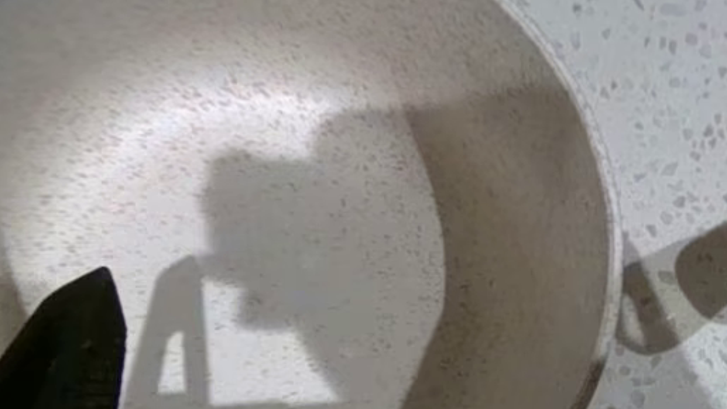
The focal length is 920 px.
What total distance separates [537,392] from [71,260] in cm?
9.6

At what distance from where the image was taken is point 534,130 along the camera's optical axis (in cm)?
16.6

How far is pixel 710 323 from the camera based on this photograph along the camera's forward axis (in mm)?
206

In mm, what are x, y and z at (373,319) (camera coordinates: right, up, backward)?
(2, -24, -191)

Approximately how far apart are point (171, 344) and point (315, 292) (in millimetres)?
31

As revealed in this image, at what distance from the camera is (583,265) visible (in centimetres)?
15.4

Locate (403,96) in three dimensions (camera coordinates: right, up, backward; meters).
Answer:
(0.008, 0.021, -0.192)

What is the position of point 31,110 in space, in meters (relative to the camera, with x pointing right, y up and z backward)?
(-0.062, 0.017, -0.173)

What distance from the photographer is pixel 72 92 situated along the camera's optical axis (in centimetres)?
18.1

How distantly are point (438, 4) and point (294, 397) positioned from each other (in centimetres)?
8.0

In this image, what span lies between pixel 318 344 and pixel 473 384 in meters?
0.034

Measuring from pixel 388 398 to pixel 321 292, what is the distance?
26 millimetres

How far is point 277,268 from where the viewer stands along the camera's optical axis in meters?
0.192

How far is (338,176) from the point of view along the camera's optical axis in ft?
0.650

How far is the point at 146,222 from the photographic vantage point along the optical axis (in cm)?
19.0

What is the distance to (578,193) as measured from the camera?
157mm

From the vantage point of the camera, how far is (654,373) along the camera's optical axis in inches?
7.83

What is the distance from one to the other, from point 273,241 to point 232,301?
0.015m
